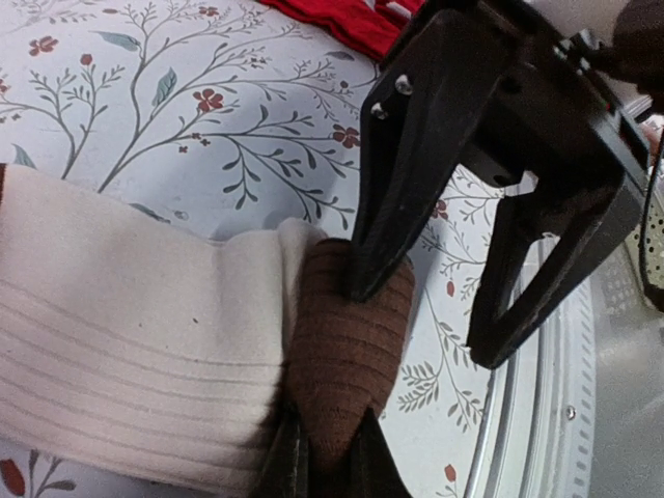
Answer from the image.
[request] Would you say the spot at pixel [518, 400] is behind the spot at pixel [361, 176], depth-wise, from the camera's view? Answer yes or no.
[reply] yes
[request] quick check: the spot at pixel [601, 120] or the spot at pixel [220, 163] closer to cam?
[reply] the spot at pixel [601, 120]
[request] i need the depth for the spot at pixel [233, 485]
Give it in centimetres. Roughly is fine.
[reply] 8 cm
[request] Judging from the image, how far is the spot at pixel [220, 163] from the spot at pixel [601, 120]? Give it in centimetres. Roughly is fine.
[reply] 14 cm
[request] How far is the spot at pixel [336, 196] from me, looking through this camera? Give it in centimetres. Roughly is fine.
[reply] 16 cm
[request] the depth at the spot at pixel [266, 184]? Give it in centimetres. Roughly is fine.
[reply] 14 cm
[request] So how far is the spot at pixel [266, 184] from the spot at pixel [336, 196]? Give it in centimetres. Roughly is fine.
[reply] 3 cm
